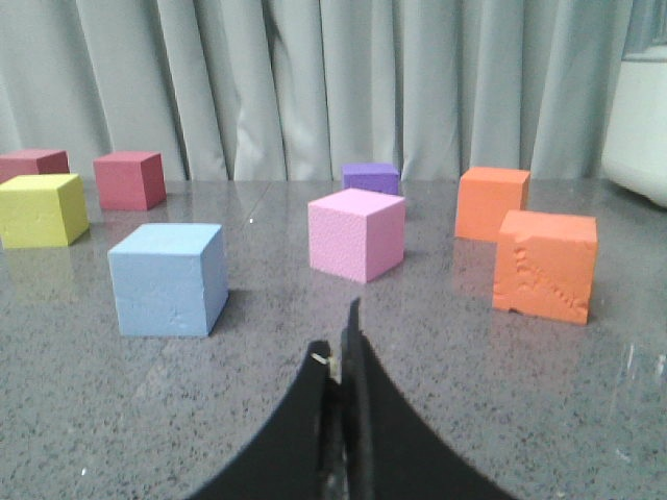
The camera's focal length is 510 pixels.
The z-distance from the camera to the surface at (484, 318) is 364 mm.
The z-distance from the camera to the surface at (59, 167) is 676 mm.
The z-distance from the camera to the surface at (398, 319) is 364 mm.
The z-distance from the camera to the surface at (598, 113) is 730 mm.
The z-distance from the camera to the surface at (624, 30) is 683 mm.
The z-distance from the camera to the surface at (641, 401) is 276 mm.
